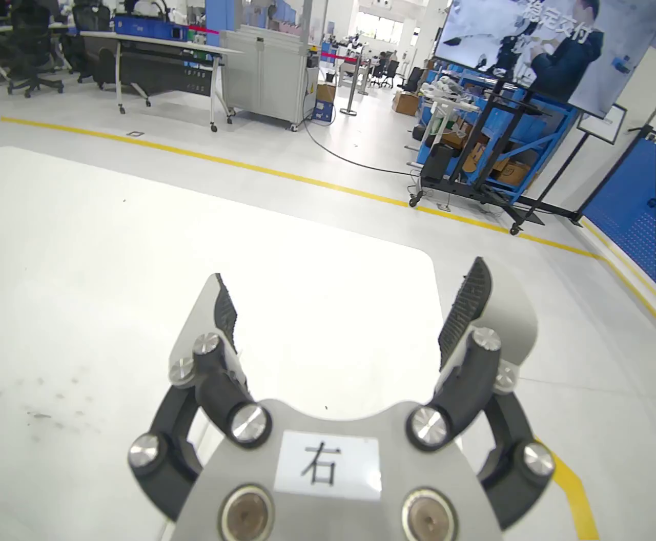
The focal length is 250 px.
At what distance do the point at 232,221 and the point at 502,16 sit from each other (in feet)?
7.07

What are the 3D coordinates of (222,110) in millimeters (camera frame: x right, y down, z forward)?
(-1331, -1785, 2889)

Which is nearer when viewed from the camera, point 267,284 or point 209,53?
point 267,284

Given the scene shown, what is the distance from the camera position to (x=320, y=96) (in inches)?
124.27

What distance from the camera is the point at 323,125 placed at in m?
3.18

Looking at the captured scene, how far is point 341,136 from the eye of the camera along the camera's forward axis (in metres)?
3.00

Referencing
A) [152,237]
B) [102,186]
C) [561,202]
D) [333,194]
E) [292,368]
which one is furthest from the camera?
[561,202]

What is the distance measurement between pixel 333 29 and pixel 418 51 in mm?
1895

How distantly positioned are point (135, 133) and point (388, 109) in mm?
4170

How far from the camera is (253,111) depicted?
2.78 metres

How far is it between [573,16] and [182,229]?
246.6 cm

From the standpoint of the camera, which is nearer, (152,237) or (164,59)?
(152,237)

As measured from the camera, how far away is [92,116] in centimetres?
217.8

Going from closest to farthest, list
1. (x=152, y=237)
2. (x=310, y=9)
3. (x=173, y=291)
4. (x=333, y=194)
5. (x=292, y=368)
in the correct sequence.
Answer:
(x=292, y=368) → (x=173, y=291) → (x=152, y=237) → (x=333, y=194) → (x=310, y=9)

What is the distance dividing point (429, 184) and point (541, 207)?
1.52 meters

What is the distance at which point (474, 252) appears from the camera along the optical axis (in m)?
1.78

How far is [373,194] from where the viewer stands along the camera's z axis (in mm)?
2119

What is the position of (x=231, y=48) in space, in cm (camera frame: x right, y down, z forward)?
(-103.4, -215.0, 238.4)

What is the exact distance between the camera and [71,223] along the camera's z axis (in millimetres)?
360

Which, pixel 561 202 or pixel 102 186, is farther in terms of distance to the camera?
pixel 561 202

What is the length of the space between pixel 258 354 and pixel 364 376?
0.421 ft

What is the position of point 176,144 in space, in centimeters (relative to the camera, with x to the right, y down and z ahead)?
(-136.0, -97.9, 205.6)

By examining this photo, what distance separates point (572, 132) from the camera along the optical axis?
2115 millimetres
